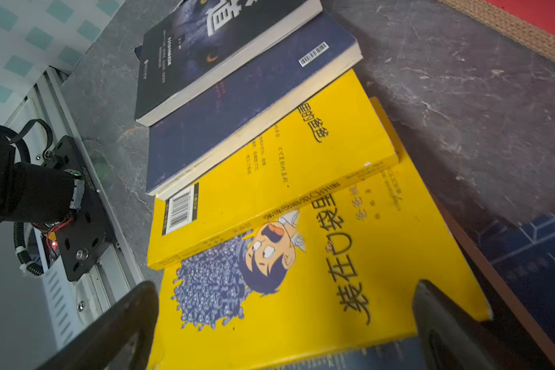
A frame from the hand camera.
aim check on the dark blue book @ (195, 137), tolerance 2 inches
no
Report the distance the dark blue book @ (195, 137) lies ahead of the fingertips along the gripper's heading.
It's 6.0 inches.
